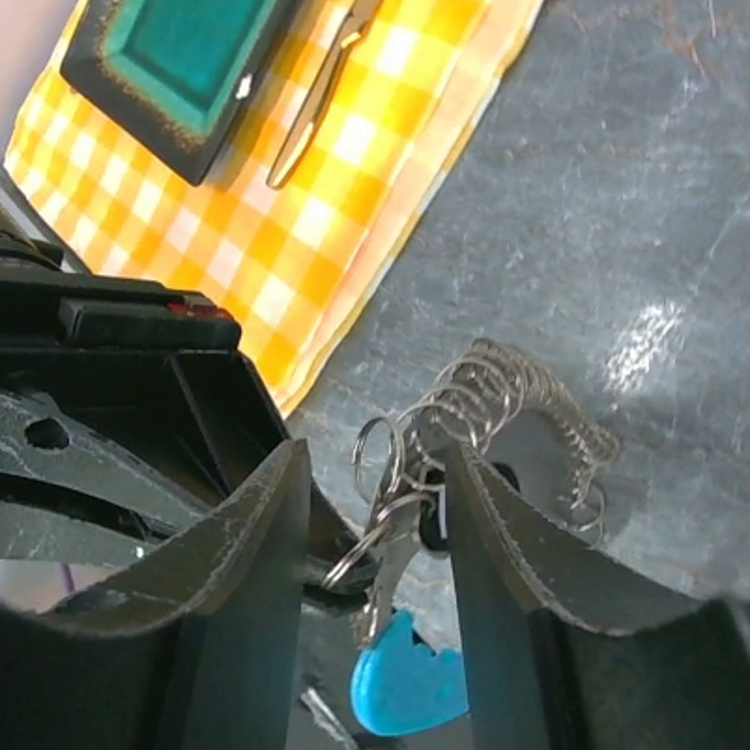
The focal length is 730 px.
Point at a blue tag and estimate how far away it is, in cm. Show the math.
Position in the image: (404, 685)
Opposite edges: (373, 732), (439, 651)
Span in pixels = sqrt((439 - 373)^2 + (732 - 651)^2) = 104 px
Actual span: about 2.8 cm
Depth = focal length * actual span / span in pixels = 730 * 2.8 / 104 = 19.7 cm
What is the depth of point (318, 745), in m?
0.384
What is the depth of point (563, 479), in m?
0.329
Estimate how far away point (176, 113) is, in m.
0.489
